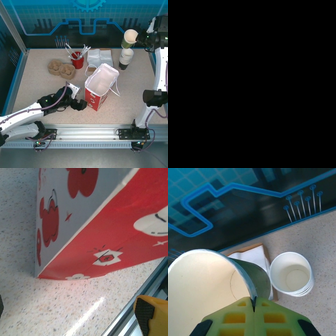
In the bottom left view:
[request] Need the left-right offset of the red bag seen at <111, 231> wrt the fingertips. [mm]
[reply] From here, 28 mm to the right.
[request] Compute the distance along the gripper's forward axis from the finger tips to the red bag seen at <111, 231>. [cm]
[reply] 1.8 cm from the fingertips.
